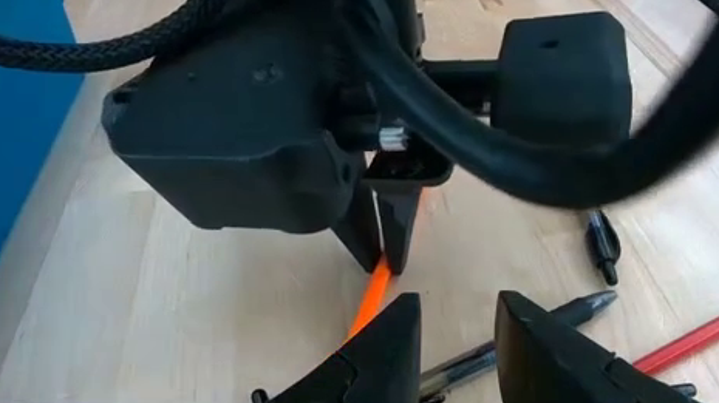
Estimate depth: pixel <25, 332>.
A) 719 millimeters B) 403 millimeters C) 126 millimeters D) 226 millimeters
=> D
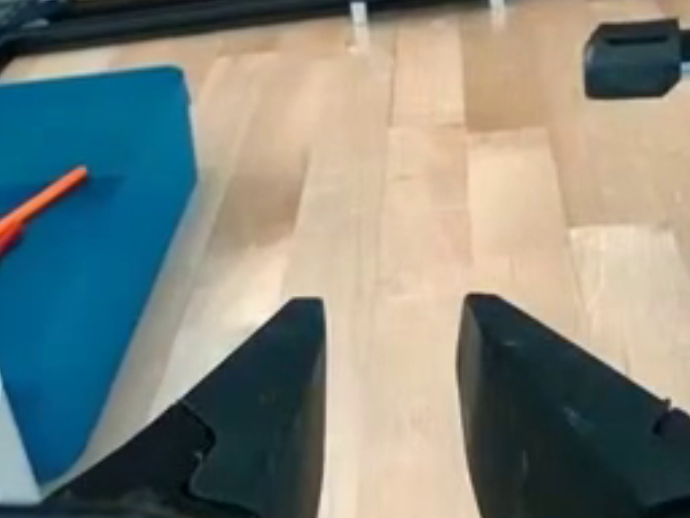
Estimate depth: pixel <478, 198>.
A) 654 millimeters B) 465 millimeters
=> B
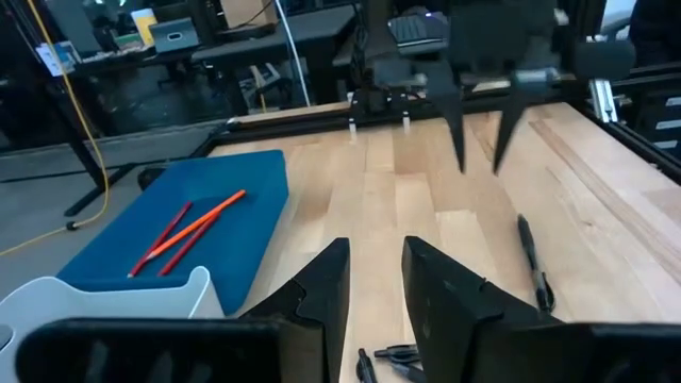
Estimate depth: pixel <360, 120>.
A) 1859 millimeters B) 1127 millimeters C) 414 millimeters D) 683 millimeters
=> D
